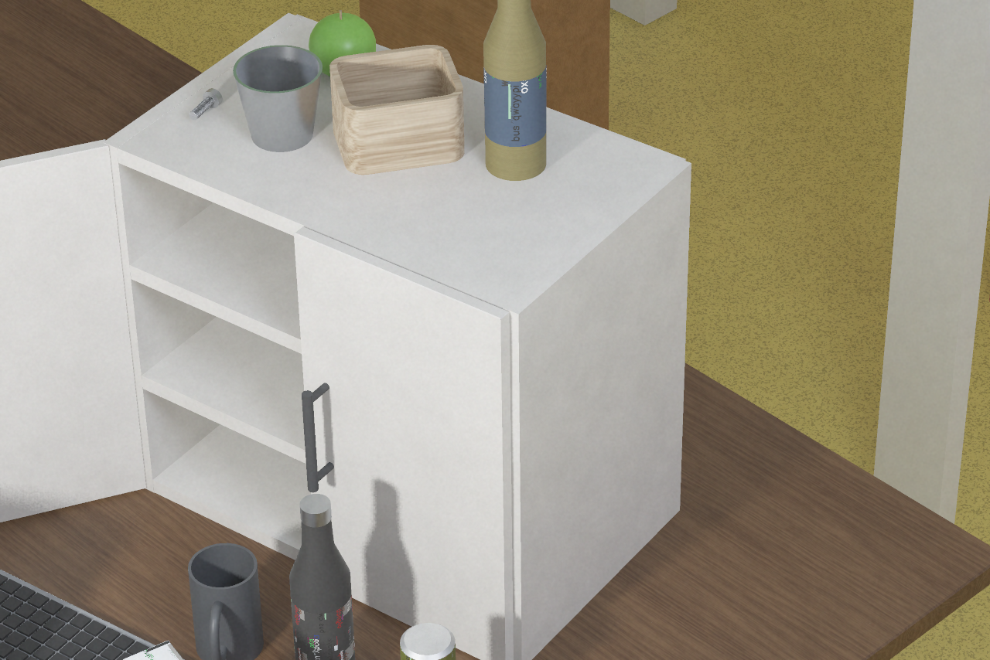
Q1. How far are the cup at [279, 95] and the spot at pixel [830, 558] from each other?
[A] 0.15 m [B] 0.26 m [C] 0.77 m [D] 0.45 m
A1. C

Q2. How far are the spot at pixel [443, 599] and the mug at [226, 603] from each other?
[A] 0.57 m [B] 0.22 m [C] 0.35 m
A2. B

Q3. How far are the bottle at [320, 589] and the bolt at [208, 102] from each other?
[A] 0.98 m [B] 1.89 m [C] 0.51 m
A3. C

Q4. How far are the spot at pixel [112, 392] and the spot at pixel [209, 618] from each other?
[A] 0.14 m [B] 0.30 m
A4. B

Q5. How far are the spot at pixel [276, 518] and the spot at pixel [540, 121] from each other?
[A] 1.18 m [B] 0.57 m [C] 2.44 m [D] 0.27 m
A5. B

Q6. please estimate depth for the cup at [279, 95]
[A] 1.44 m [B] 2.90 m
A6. B

